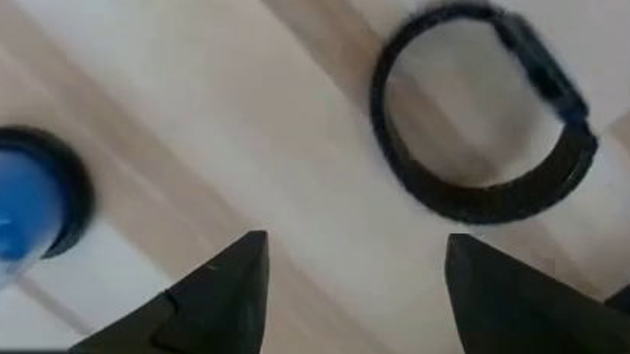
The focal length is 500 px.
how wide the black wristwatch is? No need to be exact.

2in

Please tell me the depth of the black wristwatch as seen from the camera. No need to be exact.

6in

